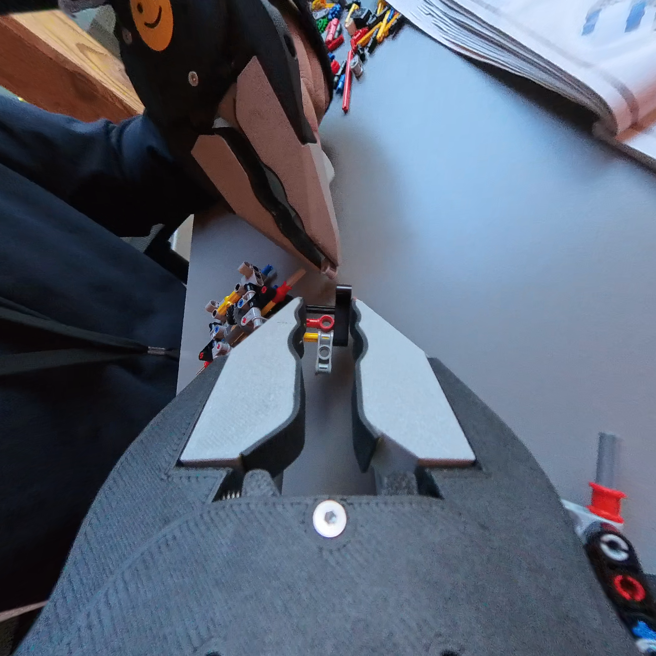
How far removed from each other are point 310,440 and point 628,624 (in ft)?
0.416

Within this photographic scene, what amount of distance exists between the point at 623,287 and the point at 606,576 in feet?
0.293

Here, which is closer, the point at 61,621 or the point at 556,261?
the point at 61,621

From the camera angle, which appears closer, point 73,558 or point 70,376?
point 73,558

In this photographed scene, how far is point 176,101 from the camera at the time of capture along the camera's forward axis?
146 mm

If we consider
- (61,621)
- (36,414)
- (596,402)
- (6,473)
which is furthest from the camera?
(36,414)

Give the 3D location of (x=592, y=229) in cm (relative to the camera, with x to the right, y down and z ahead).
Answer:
(10.3, -3.8, 10.8)

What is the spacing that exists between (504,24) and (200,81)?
0.156 m

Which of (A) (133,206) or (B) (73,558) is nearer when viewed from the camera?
(B) (73,558)

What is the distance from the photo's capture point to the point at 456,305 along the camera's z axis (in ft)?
0.432

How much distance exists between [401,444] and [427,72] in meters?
0.231

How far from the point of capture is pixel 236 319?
0.192 meters

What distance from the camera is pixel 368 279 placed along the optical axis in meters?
0.167

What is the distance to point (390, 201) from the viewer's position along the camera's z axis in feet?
0.565

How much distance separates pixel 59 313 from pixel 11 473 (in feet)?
0.425

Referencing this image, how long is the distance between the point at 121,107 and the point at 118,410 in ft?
3.015

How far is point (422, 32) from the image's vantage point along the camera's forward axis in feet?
0.639

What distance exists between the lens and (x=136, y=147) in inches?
11.91

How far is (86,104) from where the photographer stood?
750mm

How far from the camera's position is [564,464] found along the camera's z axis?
0.096 meters

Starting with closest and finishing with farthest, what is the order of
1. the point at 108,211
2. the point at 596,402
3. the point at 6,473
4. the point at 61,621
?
the point at 61,621 < the point at 596,402 < the point at 6,473 < the point at 108,211

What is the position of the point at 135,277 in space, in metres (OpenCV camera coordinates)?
(-0.227, -0.060, 0.329)

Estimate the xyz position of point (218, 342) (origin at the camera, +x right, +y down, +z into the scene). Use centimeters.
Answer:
(-8.4, 1.1, 21.3)
